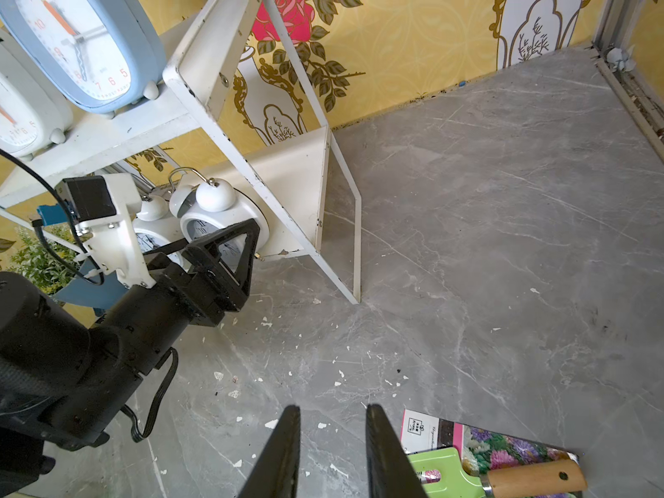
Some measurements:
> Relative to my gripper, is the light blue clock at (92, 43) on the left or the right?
left
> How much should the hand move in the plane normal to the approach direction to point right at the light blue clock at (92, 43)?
Left by 6.8in, then up by 4.9in.
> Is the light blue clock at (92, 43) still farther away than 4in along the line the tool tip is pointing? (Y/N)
Y.
